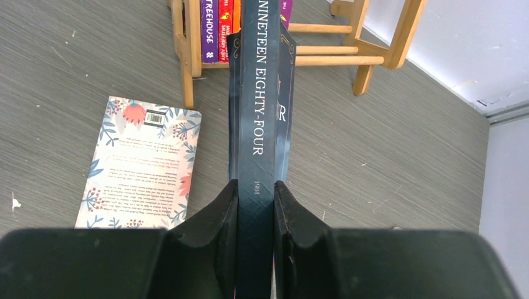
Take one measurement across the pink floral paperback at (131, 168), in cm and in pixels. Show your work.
Actual size ≈ 12.6 cm
Edge pixels: (92, 161), (190, 179)
Size in the image = √((190 - 92)² + (179 - 161)²) = 100 px
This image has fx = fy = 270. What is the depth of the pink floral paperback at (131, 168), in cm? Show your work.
Distance = focal length · actual size / size in the image = 270 · 12.6 / 100 = 34.0 cm
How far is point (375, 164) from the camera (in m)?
0.534
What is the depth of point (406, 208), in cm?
53.6
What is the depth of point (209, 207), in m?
0.101
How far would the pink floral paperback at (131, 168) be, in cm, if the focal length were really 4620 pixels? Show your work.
Distance = focal length · actual size / size in the image = 4620 · 12.6 / 100 = 582.1 cm
